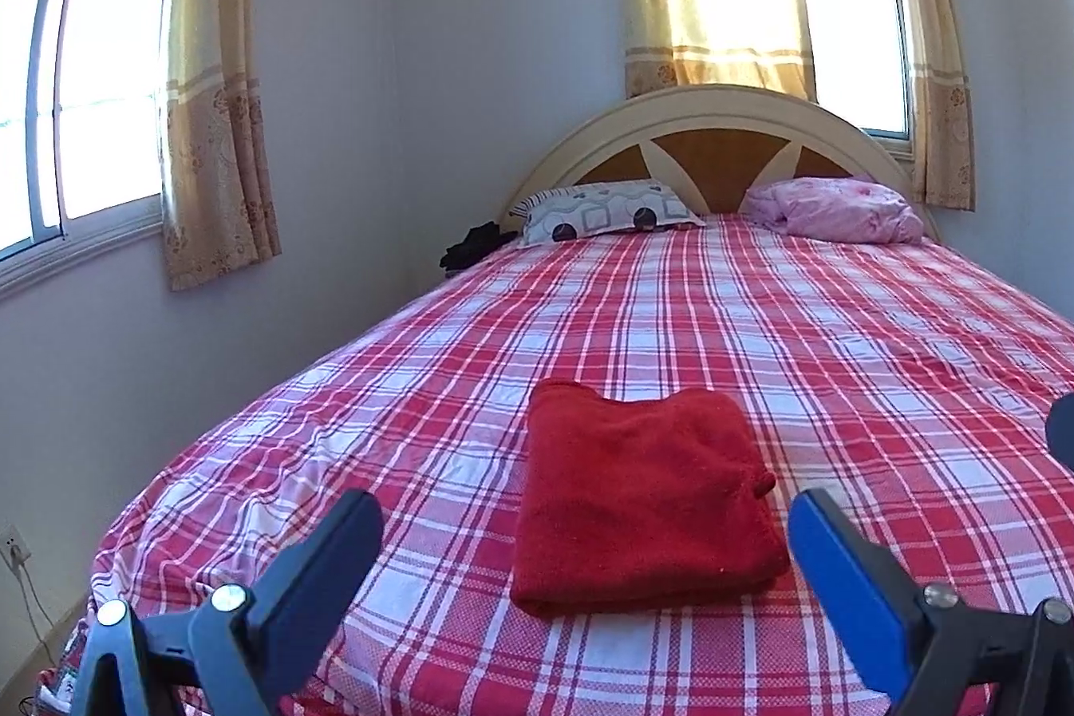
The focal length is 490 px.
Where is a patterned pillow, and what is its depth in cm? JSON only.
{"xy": [604, 207], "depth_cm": 154.4}
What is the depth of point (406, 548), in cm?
35.6
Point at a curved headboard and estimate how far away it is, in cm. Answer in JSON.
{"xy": [716, 128], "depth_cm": 175.1}
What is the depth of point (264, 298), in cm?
133.9
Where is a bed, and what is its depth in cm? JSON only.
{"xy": [875, 367], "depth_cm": 58.7}
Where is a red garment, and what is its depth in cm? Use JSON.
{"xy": [643, 495], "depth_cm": 34.1}
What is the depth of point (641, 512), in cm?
32.6
